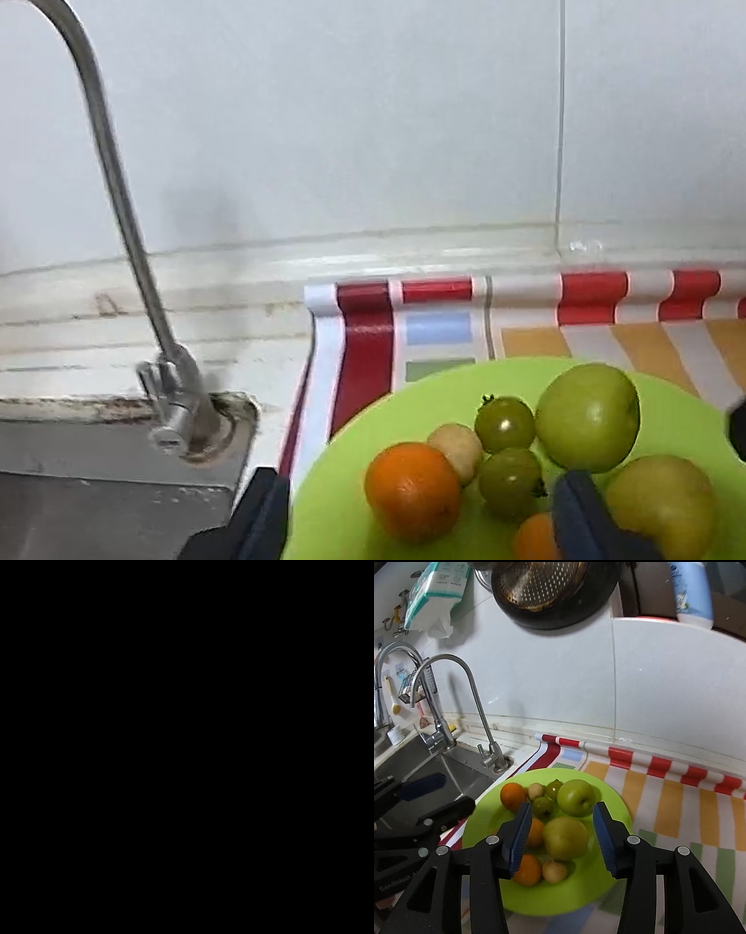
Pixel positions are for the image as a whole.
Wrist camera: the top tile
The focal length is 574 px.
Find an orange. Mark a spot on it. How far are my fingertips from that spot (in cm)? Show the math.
Where the fingertips would meet: pixel (419, 483), depth ≈ 13.1 cm
Orange: pixel (414, 491), depth ≈ 21.3 cm
Forward = object depth - fingertip depth = 21.3 - 13.1 = 8.2 cm
Right of the fingertips ≈ -0.2 cm
Down from the fingertips ≈ 2.5 cm
Straight-line distance = √(forward² + right² + down²) = √(8.2² + (-0.2)² + 2.5²) = 8.6 cm
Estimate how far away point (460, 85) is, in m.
0.296
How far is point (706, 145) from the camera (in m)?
0.312
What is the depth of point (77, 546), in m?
0.256
